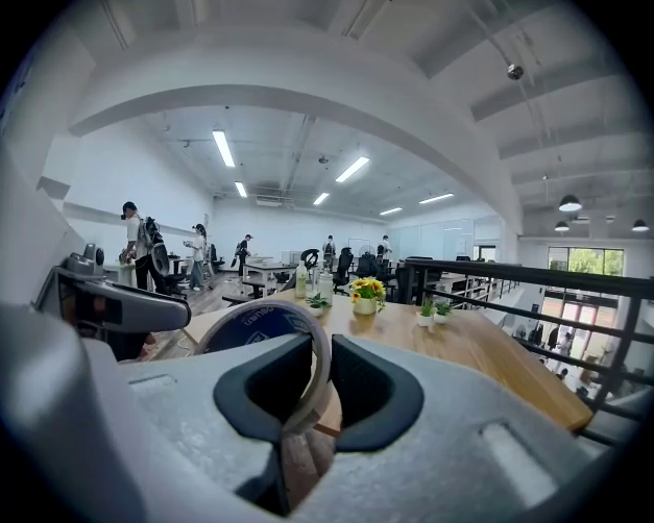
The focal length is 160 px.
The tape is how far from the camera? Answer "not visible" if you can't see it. The distance from the camera to the tape is 12 cm.
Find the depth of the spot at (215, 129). The range from the camera to the spot at (215, 129) is 169 cm.
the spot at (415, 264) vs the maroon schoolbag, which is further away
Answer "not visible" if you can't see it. not visible
